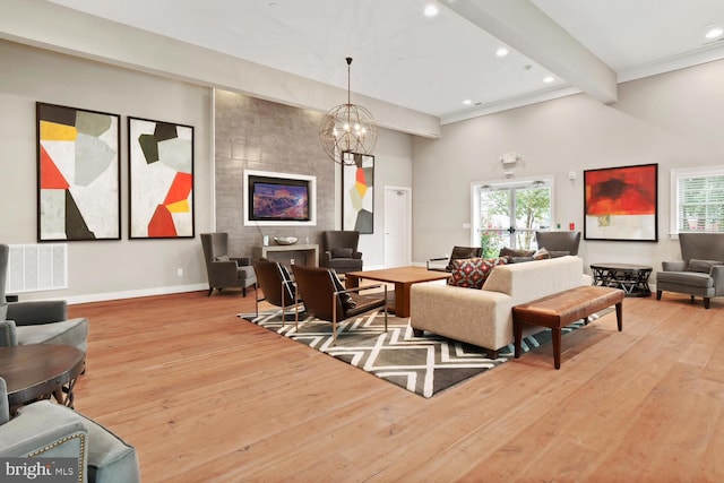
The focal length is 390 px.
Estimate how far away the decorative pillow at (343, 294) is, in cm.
375.8
